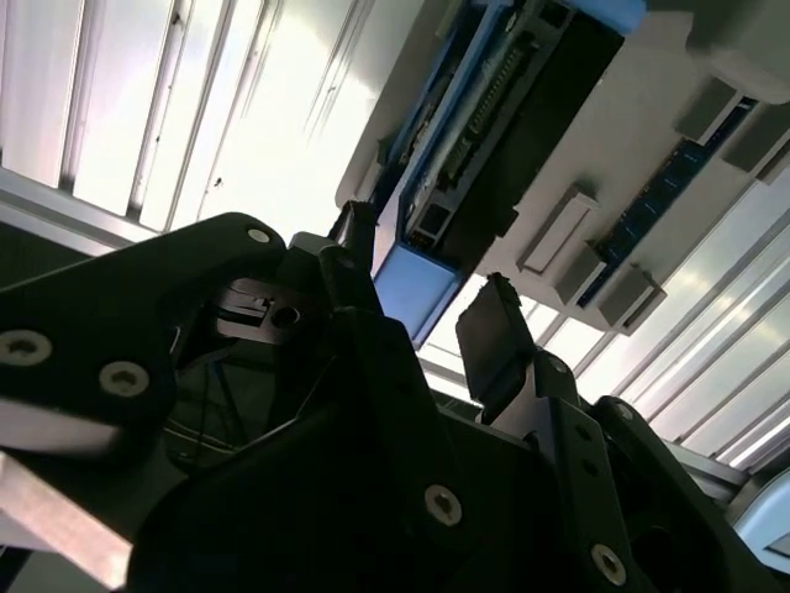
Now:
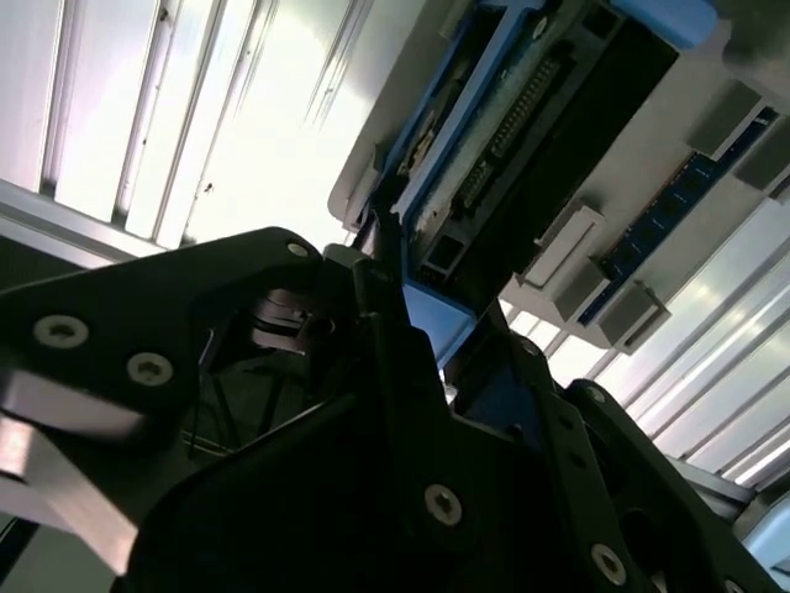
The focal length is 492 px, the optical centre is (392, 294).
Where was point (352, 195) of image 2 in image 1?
[358, 190]
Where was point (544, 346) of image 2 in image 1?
[544, 329]
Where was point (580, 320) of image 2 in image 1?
[579, 303]
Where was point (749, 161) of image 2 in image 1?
[736, 145]
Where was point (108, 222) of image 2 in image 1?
[123, 216]
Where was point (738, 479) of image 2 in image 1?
[732, 462]
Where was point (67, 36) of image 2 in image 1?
[85, 40]
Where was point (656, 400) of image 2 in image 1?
[653, 381]
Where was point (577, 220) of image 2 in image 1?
[573, 206]
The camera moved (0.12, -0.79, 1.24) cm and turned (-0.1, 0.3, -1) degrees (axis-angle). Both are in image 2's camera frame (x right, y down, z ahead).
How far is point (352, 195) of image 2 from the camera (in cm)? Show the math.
Match in image 1: (358, 190)
Lens distortion: small
With the camera's turn undone = (358, 190) rotated by (0.1, -0.3, 1) degrees = (357, 188)
Disparity in y = 188 − 195 = -7 px, too small to triangulate
Estimated depth ≈ 26.3 cm
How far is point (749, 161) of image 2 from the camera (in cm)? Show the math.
Match in image 1: (736, 145)
Lens distortion: small
With the camera's turn undone = (736, 145) rotated by (0.1, -0.3, 1) degrees = (735, 151)
Disparity in x = 735 − 749 = -14 px
Pixels from centre = 735 − 392 = 343 px
Depth = (focal length × move right − pixels from centre × move ahead) / disparity = (492 × 0.12 − 343 × 1.24) / (-14) = (59.04 − 425.32) / (-14) = -366.28 / (-14) = 26.2 cm
